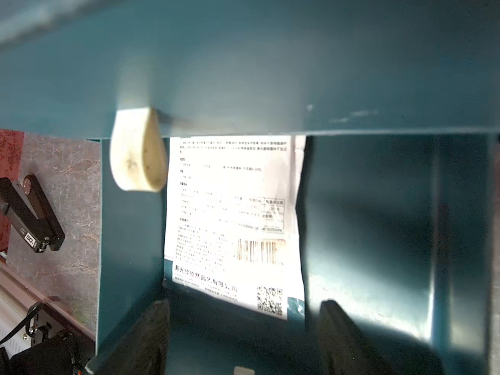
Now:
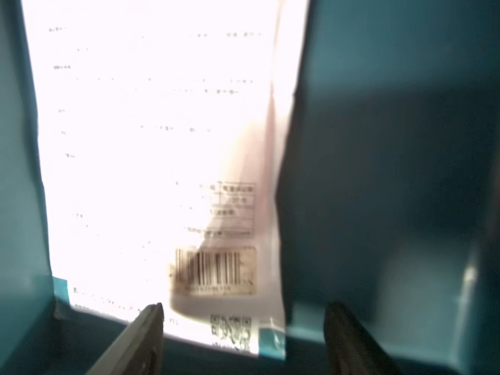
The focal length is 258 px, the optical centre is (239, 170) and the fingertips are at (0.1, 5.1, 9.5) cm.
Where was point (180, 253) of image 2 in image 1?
[240, 241]
